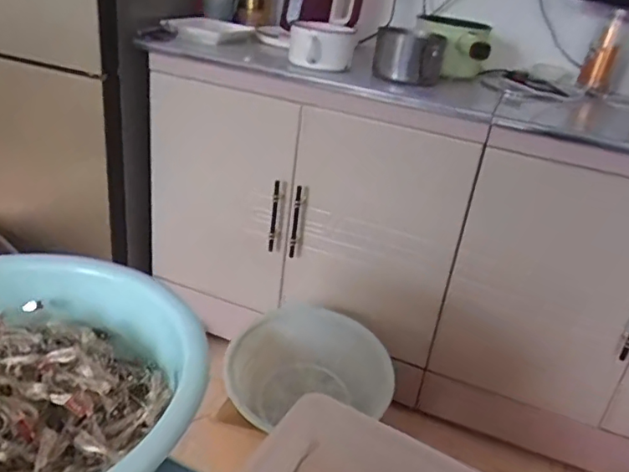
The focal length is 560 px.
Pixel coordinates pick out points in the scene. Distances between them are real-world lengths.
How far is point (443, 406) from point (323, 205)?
0.573m

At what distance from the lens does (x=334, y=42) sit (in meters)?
1.092

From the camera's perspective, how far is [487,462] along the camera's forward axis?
1.266m

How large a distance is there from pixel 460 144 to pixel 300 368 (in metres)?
0.599

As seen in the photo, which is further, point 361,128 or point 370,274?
point 370,274

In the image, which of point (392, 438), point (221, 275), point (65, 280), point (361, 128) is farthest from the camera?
point (221, 275)

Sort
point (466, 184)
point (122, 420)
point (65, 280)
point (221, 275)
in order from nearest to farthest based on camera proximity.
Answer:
point (122, 420) → point (65, 280) → point (466, 184) → point (221, 275)

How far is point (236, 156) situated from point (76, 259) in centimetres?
69.3

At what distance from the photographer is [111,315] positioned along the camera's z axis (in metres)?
0.614

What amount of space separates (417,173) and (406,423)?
23.93 inches

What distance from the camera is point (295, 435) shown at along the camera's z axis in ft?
2.911

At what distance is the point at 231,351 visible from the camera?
115.1 cm

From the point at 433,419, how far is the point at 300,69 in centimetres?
87.8

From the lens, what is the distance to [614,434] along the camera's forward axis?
1.236 m

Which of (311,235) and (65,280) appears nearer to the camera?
(65,280)

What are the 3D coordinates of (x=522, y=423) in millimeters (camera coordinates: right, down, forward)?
(481, 434, 1297)

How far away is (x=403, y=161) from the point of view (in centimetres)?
113.6

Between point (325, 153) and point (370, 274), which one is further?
point (370, 274)

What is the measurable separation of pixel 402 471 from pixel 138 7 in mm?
1166

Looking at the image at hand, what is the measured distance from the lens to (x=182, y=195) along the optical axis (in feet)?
4.598

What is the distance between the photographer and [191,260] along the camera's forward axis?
147.4 cm

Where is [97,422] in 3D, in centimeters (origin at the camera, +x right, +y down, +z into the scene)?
(-19.4, 16.6, 50.0)

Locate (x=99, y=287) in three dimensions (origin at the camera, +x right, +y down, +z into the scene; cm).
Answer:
(-23.3, 5.6, 60.7)
